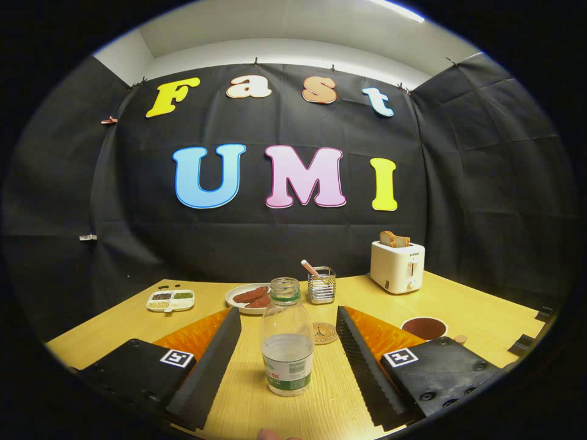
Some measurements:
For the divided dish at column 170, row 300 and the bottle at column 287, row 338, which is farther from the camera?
the divided dish

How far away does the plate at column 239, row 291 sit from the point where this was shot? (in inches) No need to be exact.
approx. 23in

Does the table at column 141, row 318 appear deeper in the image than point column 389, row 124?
no

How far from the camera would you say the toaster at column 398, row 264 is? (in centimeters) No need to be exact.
approx. 52cm

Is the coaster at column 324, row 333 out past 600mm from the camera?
no

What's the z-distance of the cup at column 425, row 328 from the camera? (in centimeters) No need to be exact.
approx. 21cm

